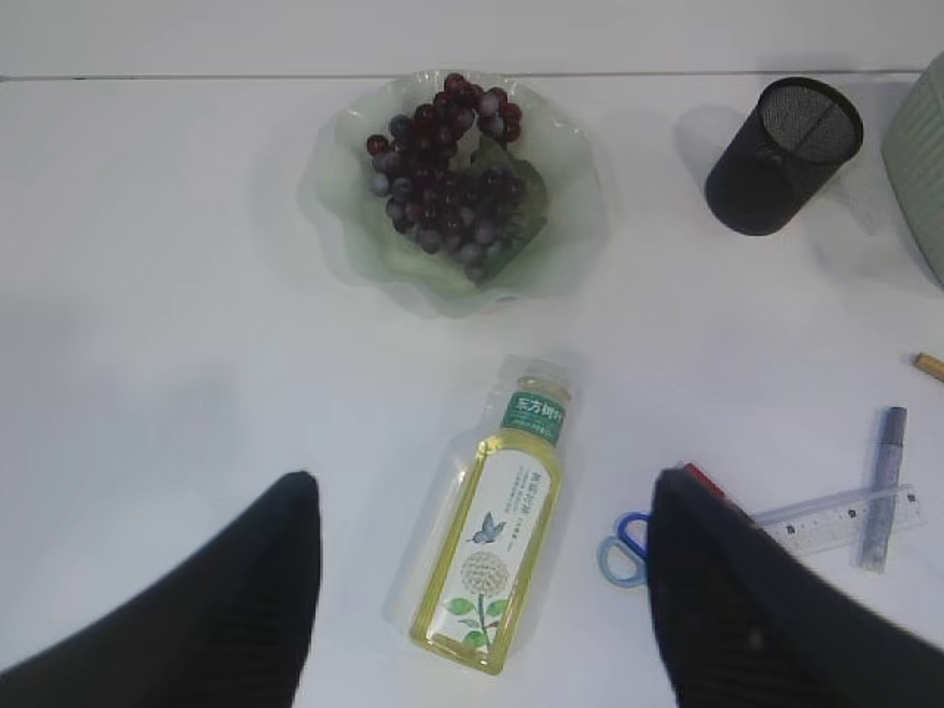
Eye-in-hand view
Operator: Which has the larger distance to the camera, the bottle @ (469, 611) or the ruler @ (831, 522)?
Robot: The ruler
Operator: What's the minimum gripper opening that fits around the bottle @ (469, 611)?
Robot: 0.058m
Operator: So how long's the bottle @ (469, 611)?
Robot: 0.192m
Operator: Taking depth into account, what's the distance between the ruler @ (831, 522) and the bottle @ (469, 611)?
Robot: 0.275m
